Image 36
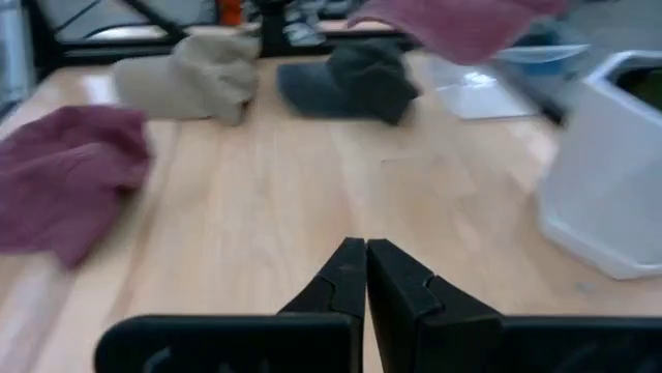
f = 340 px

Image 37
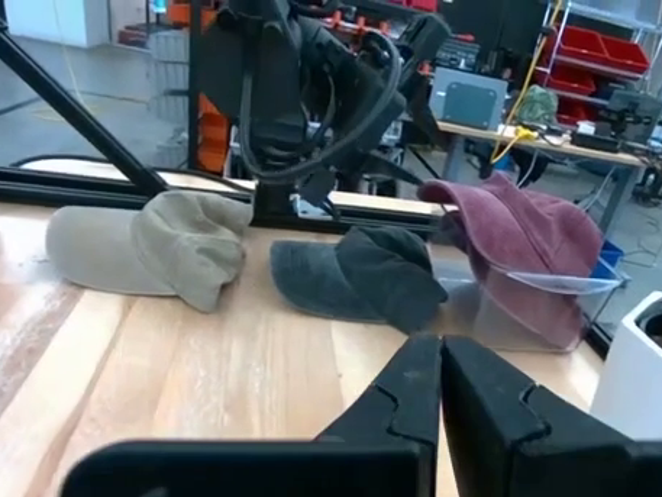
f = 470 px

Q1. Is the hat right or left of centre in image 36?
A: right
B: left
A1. B

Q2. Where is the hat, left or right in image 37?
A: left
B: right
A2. A

